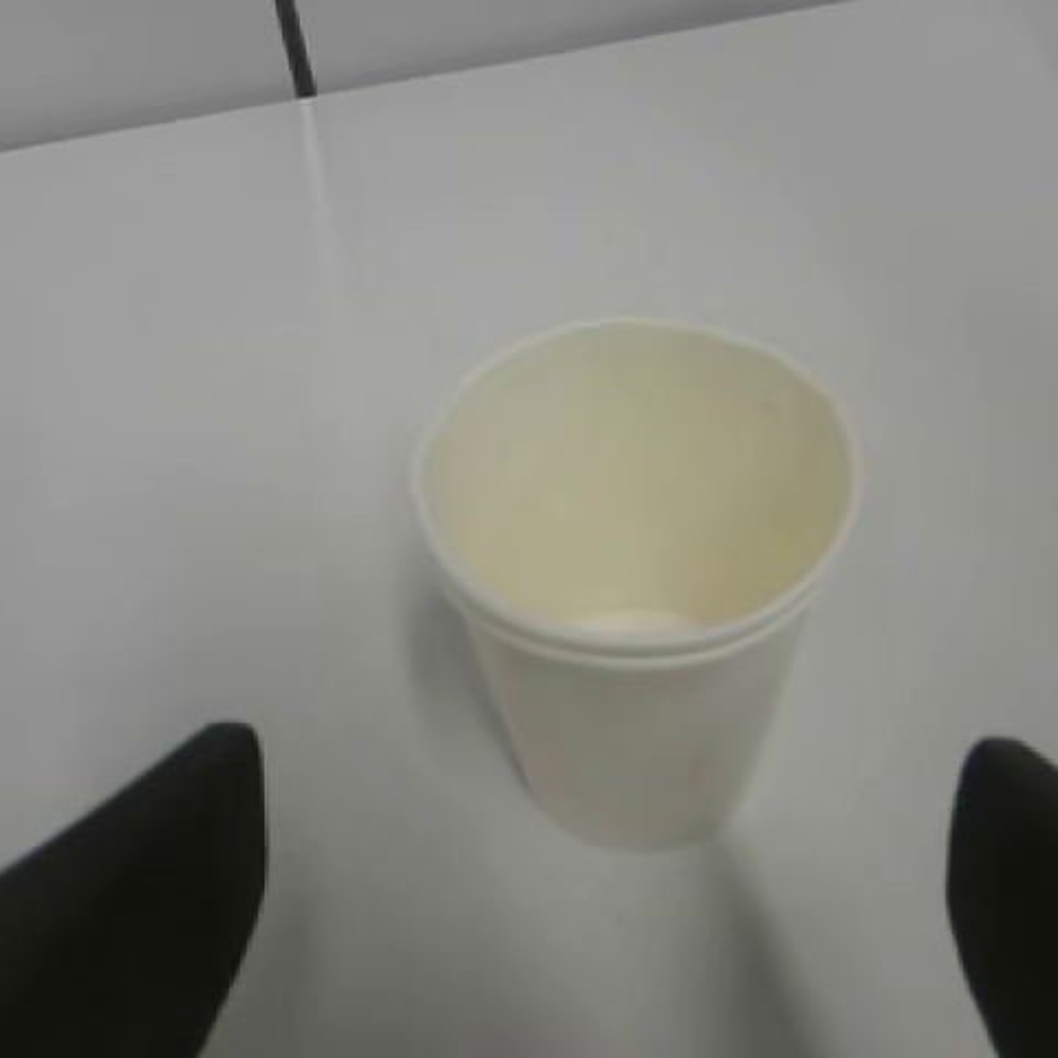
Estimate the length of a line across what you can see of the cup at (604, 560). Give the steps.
Real size ≈ 8.8 cm
Edge pixels: (522, 766), (696, 330)
Apparent size = sqrt((696 - 522)^2 + (766 - 330)^2) = 469 px
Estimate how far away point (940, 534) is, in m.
0.27
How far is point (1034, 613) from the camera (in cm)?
24.8
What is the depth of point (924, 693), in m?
0.23
